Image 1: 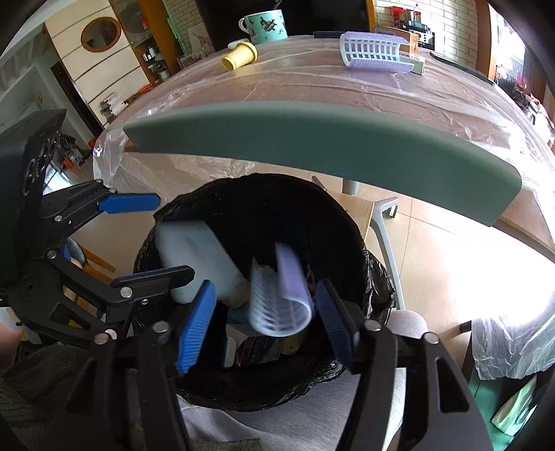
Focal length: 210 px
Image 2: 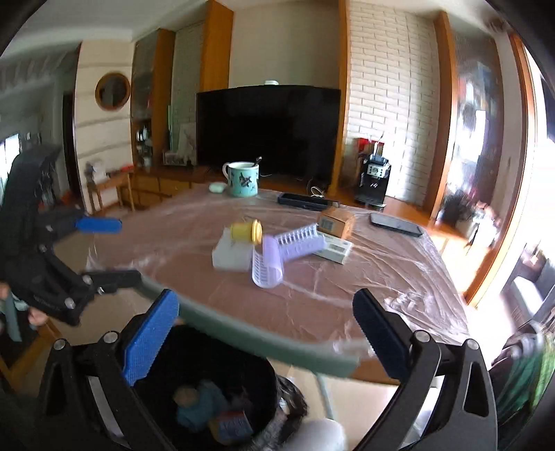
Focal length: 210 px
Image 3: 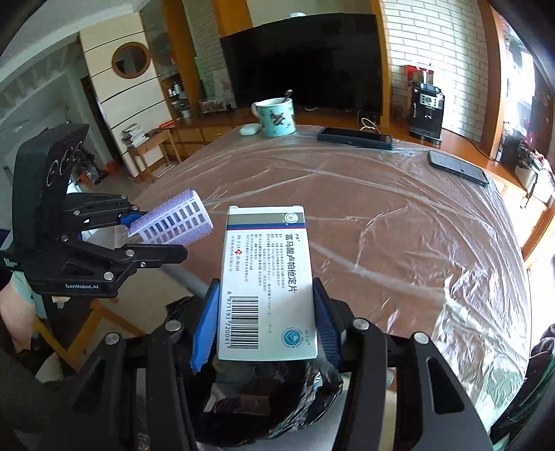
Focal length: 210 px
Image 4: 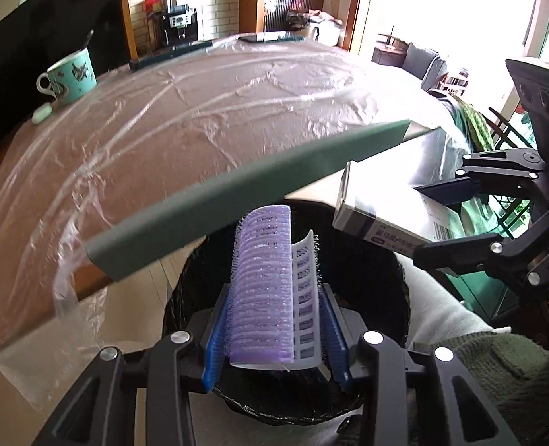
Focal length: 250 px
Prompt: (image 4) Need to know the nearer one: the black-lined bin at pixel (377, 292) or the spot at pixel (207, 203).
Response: The spot at pixel (207, 203)

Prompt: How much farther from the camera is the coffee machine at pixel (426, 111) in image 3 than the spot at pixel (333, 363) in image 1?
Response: 70.9 cm

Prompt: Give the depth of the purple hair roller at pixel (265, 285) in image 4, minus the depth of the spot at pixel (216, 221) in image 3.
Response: -19.7 cm

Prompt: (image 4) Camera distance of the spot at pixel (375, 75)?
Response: Around 33.3 cm

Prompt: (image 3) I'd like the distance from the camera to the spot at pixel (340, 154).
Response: Around 35.6 cm

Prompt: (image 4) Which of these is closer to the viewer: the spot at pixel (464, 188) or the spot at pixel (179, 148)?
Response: The spot at pixel (464, 188)

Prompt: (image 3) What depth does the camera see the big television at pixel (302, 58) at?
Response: Around 107.6 cm

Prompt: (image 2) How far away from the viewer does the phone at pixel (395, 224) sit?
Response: Around 46.2 cm

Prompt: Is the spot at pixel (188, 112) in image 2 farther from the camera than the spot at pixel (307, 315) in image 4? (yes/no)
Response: Yes

